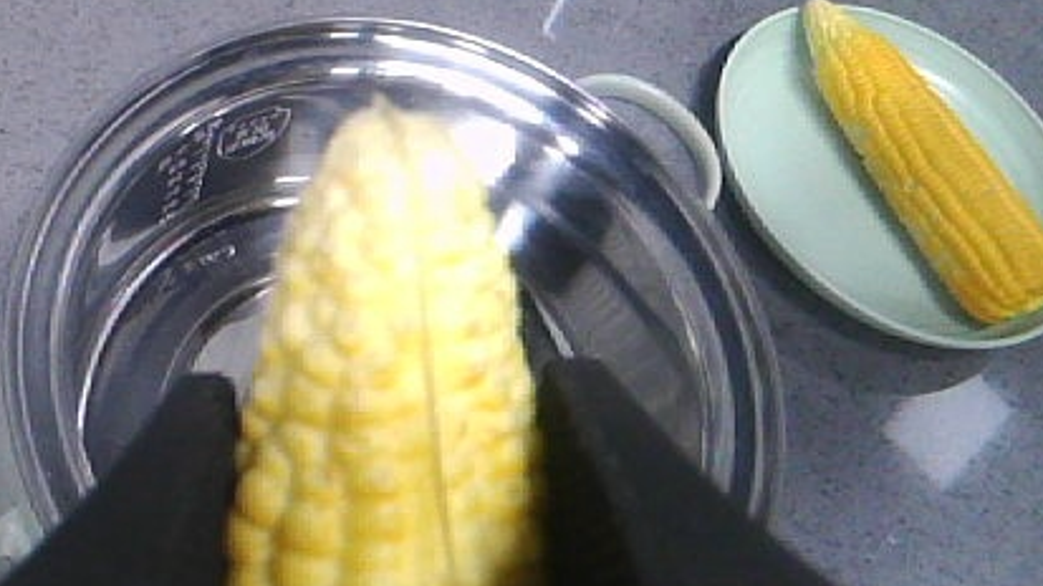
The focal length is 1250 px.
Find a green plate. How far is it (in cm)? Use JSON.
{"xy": [809, 195], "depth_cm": 59.4}
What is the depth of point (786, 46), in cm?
64.9
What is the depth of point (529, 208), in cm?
45.4
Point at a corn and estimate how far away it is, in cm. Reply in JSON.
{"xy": [965, 215], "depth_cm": 57.0}
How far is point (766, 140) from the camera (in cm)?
61.1
